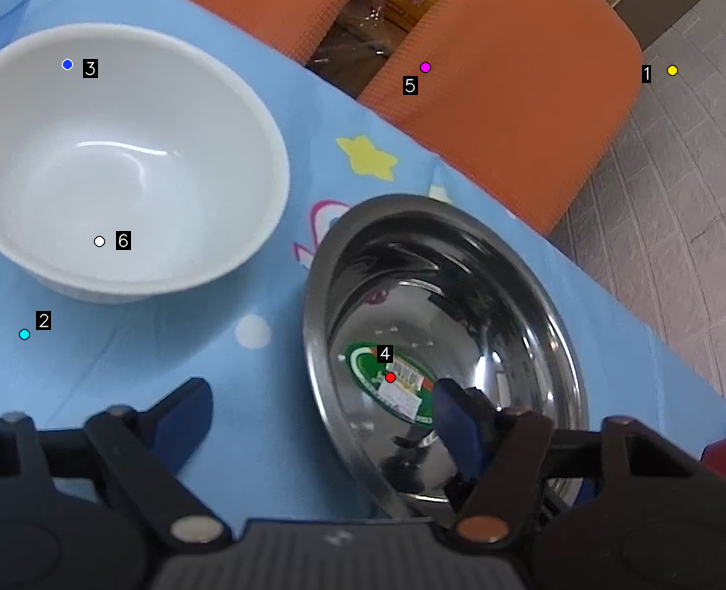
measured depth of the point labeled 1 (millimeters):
820
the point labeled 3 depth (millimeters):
141
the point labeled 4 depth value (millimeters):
188
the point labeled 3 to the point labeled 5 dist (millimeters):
600
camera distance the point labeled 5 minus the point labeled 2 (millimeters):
519
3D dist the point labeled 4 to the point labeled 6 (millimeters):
122
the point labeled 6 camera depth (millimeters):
161
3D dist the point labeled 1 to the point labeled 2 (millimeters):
1155
